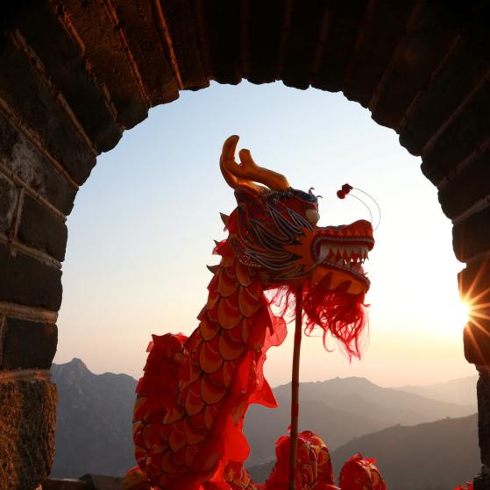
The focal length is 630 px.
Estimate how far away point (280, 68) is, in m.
1.486
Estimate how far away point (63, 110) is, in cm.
132.8
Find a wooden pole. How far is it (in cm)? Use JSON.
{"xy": [294, 408], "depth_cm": 195.3}
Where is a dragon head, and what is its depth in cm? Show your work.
Position in the image: (297, 245)
Edge pixels: (222, 152), (362, 326)
Span in pixels = √((362 - 222)² + (326 - 152)²) = 223 px
True span ≈ 74.5 cm
Depth = focal length × true span / span in pixels = 630 × 74.5 / 223 = 210.5 cm
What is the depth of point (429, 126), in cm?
139.9
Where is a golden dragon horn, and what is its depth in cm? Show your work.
Position in the image: (247, 170)
Edge pixels: (221, 153), (283, 190)
Span in pixels = √((283 - 221)² + (190 - 153)²) = 72 px
True span ≈ 25.4 cm
Depth = focal length × true span / span in pixels = 630 × 25.4 / 72 = 222.2 cm
